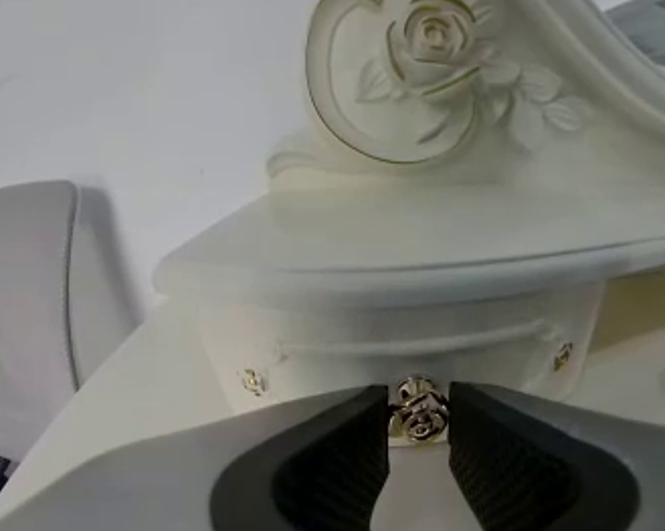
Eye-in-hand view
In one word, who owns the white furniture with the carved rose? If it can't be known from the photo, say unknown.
Unknown
distance from camera to the point at (158, 275) (centimetres)?
11.3
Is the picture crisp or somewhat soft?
Somewhat soft.
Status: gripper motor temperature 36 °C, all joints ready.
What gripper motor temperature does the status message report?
36 °C
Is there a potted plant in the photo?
No, there isn't.
